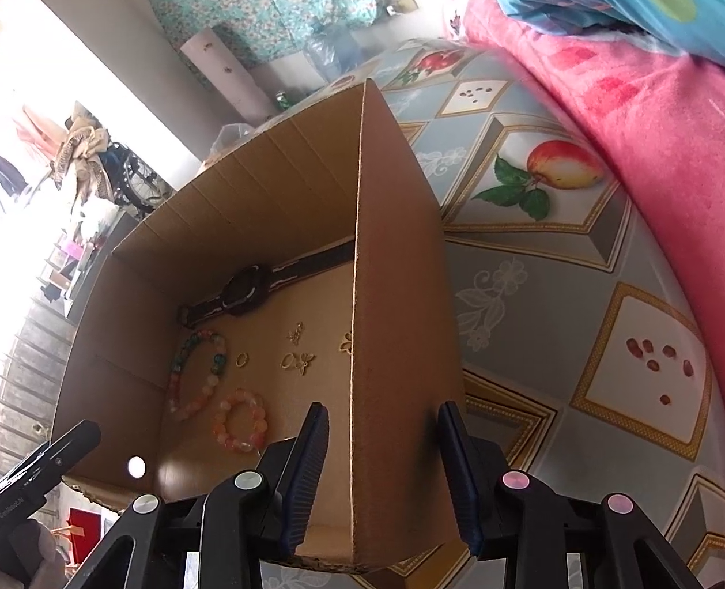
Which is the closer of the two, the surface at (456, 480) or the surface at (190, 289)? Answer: Closer: the surface at (456, 480)
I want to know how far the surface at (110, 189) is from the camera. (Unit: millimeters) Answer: 1541 millimetres or so.
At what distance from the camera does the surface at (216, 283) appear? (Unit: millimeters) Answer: Depth: 328 millimetres.
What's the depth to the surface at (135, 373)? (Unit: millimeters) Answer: Roughly 281 millimetres from the viewpoint.
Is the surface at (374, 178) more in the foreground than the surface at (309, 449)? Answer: No.
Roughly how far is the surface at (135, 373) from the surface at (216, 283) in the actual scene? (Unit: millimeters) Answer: About 120 millimetres, straight-line.
